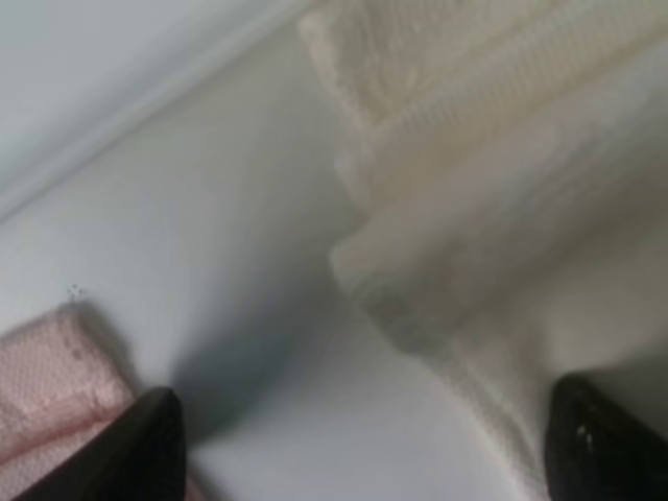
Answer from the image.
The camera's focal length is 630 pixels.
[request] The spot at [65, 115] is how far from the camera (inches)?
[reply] ~4 inches
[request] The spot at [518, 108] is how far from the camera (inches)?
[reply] ~4 inches
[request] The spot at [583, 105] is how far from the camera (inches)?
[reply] ~4 inches
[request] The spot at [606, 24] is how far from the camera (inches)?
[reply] ~4 inches
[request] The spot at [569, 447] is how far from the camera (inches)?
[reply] ~4 inches
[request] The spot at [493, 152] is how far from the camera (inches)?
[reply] ~4 inches
